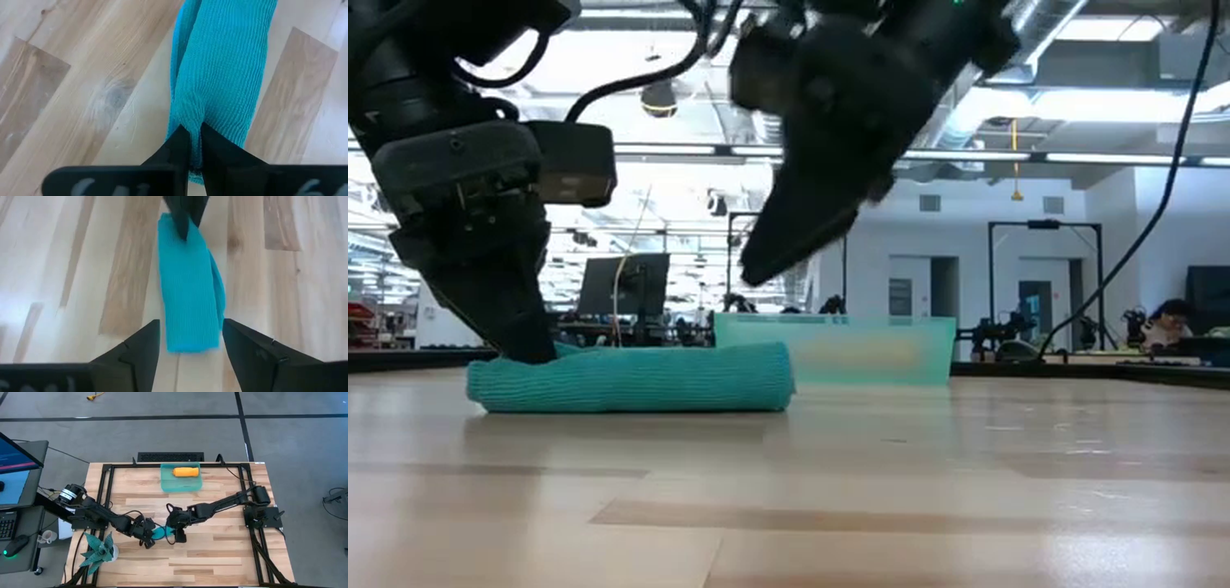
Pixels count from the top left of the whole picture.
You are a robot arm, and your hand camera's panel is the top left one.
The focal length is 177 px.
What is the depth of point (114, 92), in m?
0.11
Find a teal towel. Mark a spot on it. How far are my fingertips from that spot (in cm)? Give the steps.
Where the fingertips would meet: at (191, 130), depth: about 11.0 cm
Teal towel: at (228, 76), depth: about 11.0 cm
Ahead = object depth - fingertip depth = 11.0 - 11.0 = 0.0 cm
Right of the fingertips: about 2.3 cm
Down from the fingertips: about -3.4 cm
Total distance = sqrt(ahead^2 + right^2 + down^2) = sqrt(0.0^2 + 2.3^2 + (-3.4)^2) = 4.1 cm
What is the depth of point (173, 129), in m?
0.10
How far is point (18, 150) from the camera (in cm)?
10.3
